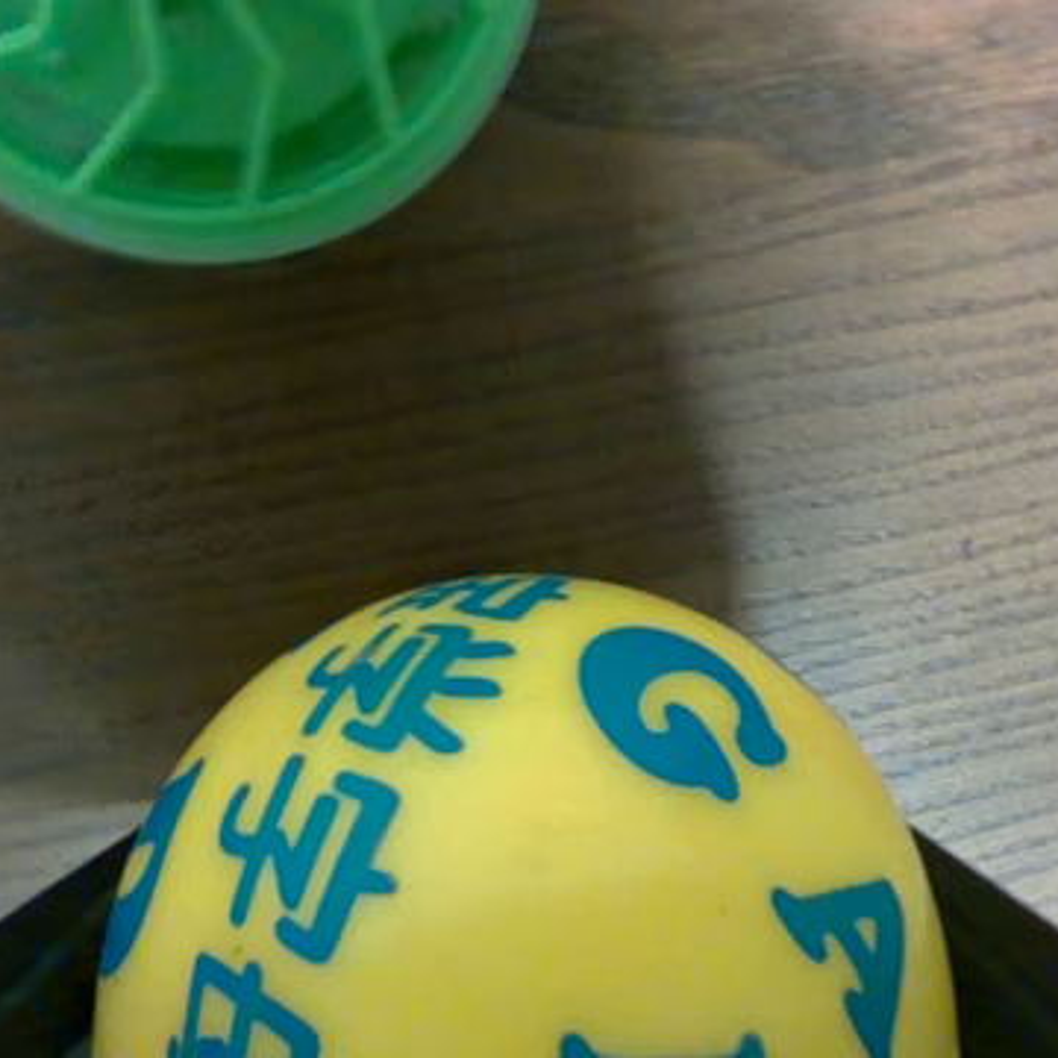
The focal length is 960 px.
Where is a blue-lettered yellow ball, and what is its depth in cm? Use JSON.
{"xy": [527, 836], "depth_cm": 6.3}
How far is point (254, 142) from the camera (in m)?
0.069
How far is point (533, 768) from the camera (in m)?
0.065
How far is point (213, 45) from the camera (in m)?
0.065
